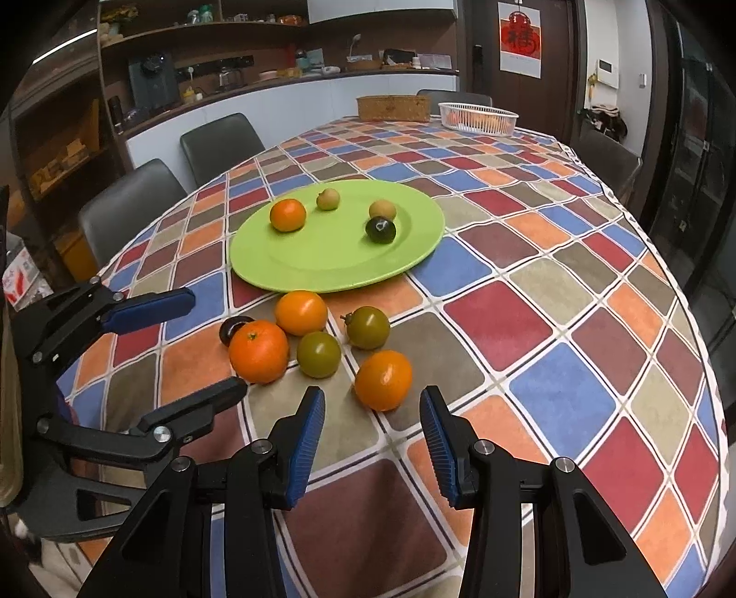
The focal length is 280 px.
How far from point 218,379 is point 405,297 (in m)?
0.16

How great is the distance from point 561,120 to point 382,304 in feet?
8.31

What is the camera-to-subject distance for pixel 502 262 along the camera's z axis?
24.4cm

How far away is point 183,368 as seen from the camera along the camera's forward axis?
187mm

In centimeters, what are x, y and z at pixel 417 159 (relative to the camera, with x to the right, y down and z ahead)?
(8.4, -29.4, 46.6)

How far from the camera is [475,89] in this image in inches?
62.96

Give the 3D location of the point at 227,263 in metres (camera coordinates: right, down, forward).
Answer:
(-0.159, -0.059, 0.278)

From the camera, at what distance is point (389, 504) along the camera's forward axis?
0.12m

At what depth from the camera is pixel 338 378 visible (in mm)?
176

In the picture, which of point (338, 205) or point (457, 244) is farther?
point (338, 205)

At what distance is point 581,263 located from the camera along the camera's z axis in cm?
24.1

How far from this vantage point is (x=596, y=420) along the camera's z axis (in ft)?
0.44

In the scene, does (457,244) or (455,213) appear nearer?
(457,244)

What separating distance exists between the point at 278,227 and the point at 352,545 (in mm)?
290

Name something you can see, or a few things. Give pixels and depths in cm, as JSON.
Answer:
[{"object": "green plate", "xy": [322, 267], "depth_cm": 24.5}, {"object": "table", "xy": [529, 322], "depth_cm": 19.6}]

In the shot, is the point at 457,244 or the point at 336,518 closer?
the point at 336,518

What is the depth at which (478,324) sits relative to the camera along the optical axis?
0.20 meters

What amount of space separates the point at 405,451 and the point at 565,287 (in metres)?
0.20
